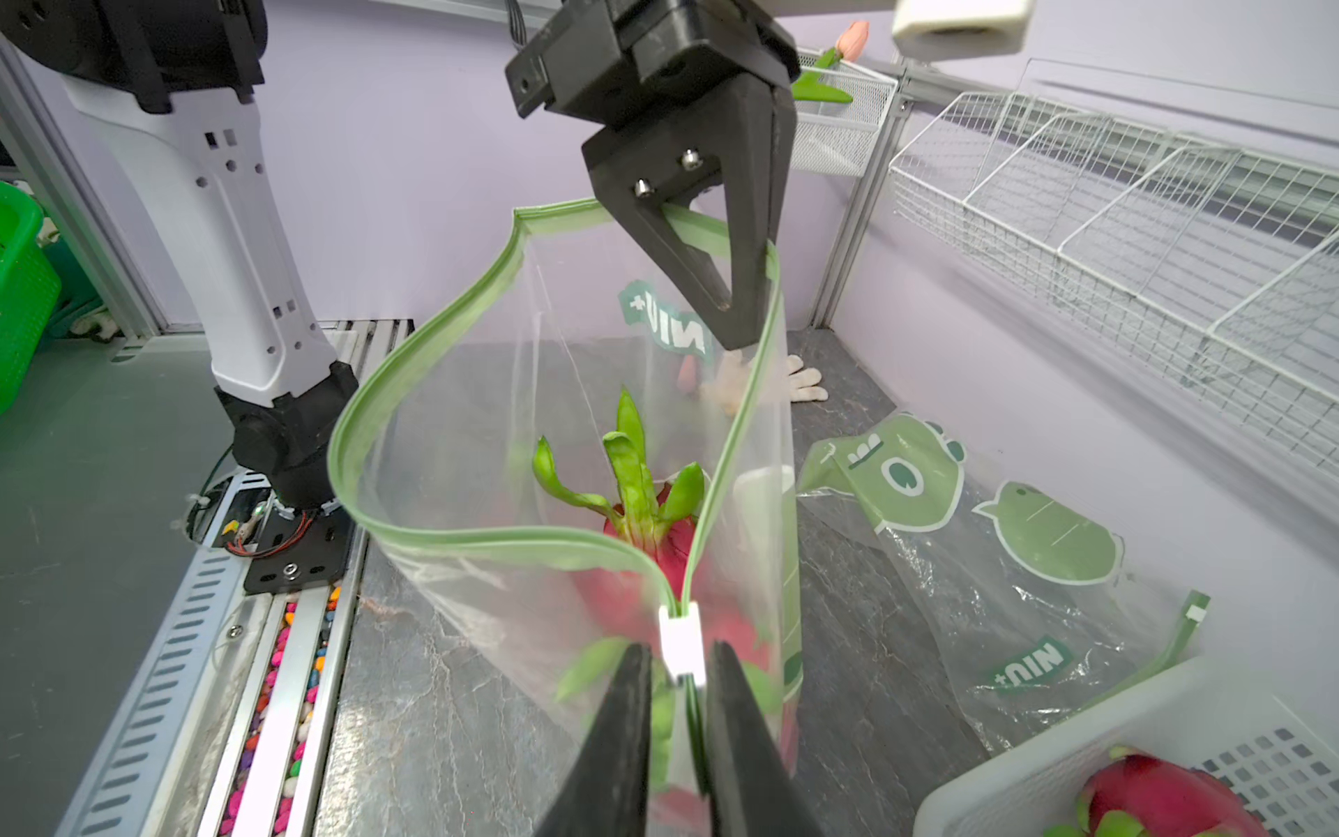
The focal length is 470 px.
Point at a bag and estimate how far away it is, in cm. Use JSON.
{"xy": [1048, 626], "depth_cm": 38.1}
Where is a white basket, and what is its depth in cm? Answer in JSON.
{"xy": [839, 129], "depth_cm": 56.3}
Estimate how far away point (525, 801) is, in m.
0.323
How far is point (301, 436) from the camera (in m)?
0.380
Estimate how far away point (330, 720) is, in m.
0.347
